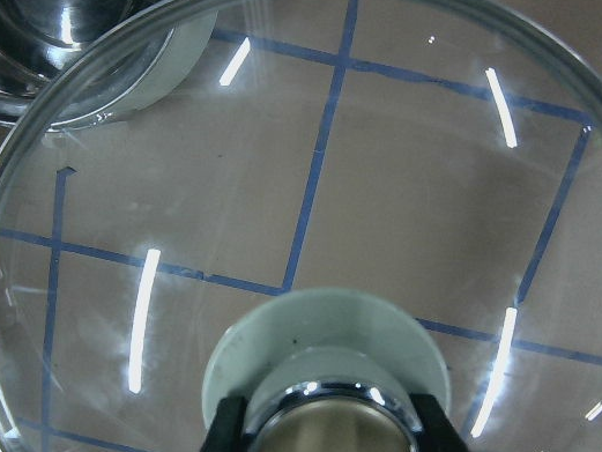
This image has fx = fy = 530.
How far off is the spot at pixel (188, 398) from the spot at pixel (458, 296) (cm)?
30.6cm
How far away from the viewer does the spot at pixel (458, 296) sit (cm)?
55.2cm
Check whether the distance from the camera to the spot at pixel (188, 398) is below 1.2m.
Yes
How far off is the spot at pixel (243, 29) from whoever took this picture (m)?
0.477m
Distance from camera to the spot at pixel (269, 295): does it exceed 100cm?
No
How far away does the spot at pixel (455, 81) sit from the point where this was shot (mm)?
486mm
